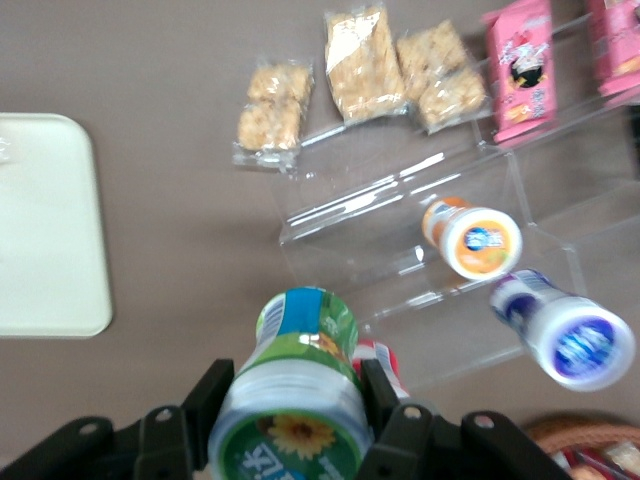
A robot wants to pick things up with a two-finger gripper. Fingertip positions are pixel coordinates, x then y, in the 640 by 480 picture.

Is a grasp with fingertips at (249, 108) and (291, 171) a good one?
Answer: No

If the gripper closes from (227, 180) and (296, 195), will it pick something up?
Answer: No

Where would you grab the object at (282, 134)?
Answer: [[236, 106], [314, 123]]

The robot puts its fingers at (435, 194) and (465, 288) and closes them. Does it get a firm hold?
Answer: Yes

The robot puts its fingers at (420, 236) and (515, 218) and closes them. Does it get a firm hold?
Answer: Yes

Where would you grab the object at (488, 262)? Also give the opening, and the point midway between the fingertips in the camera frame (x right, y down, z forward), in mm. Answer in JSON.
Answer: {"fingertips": [[441, 275], [496, 196]], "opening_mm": 77, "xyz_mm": [118, -3, 316]}

